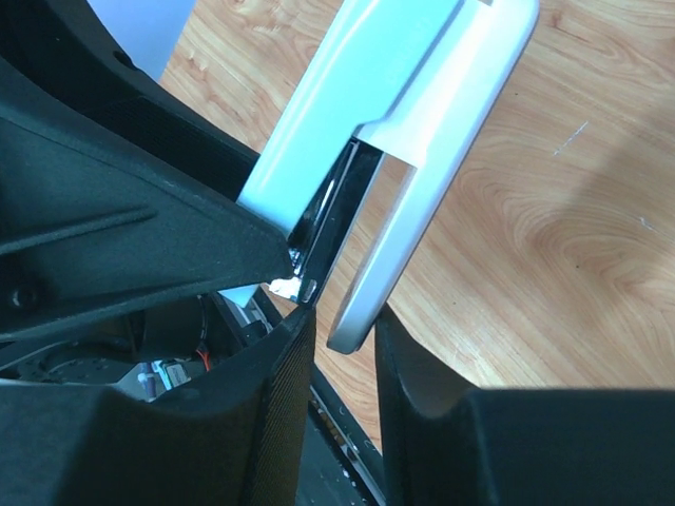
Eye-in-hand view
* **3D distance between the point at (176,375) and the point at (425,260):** 27.4 centimetres.
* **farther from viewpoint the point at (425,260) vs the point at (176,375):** The point at (176,375).
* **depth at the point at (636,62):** 20.7 centimetres.
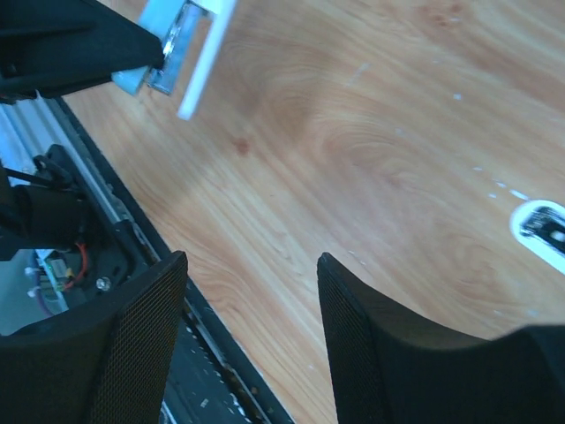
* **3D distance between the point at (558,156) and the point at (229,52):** 25.4 centimetres.
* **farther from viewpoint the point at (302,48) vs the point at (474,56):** The point at (302,48).
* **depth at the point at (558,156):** 21.4 centimetres.
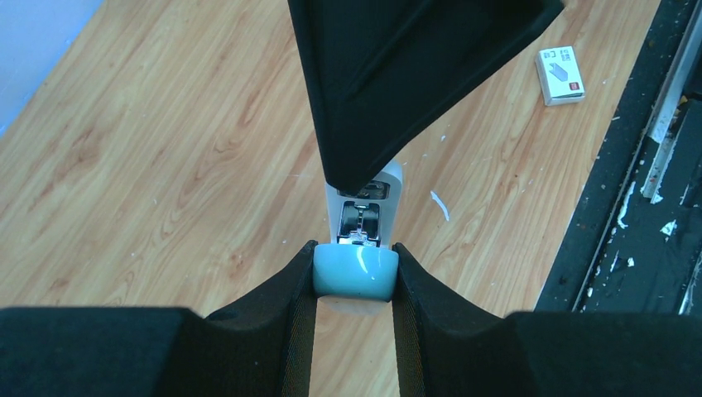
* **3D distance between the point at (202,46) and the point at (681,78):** 54.1 centimetres.
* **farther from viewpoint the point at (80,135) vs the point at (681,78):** The point at (80,135).
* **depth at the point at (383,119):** 10.4 centimetres.
